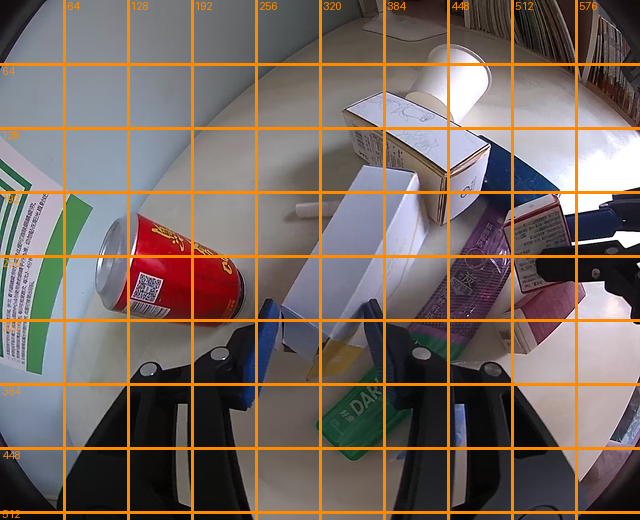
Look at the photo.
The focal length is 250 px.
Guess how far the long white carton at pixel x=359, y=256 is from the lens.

Approximately 118 millimetres.

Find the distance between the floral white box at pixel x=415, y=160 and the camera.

Approximately 133 millimetres.

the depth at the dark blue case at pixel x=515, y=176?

Approximately 140 millimetres.

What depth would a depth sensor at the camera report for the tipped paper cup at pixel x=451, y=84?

Approximately 154 millimetres.

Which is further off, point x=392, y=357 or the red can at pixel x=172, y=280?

The red can at pixel x=172, y=280.

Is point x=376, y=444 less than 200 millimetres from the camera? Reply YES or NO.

YES.

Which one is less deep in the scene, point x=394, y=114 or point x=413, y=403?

Point x=413, y=403.

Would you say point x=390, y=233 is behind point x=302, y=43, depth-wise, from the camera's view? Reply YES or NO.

NO.

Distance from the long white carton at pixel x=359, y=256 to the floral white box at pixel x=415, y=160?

Approximately 69 millimetres.

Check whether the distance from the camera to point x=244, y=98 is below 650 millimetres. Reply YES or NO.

YES.

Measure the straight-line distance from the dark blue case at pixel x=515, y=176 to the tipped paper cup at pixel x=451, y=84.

Approximately 95 millimetres.

